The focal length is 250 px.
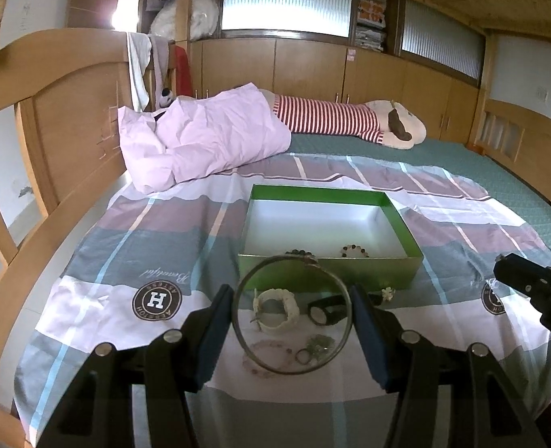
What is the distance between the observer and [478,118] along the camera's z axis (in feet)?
3.924

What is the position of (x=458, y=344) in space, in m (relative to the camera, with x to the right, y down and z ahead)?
(0.270, 0.181, 0.263)

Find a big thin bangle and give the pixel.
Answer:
[291,316]

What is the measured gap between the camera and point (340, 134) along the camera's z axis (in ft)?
3.576

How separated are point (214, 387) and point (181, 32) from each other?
1.383 metres

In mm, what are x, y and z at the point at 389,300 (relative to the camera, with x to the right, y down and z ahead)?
(174, 118, 341)

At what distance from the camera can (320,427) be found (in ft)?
0.649

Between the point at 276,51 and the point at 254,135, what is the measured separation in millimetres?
715

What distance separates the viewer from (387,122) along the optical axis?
102.6cm

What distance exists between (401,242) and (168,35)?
1368mm

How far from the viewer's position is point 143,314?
30.6 centimetres

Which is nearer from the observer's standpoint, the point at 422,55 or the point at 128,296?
the point at 128,296

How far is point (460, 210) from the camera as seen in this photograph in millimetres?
580

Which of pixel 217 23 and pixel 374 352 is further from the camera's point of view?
pixel 217 23

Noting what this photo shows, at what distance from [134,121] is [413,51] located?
1524 millimetres

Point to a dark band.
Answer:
[325,310]

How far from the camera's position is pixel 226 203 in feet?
1.825

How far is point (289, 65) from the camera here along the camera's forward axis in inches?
43.73

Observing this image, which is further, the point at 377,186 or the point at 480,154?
the point at 480,154
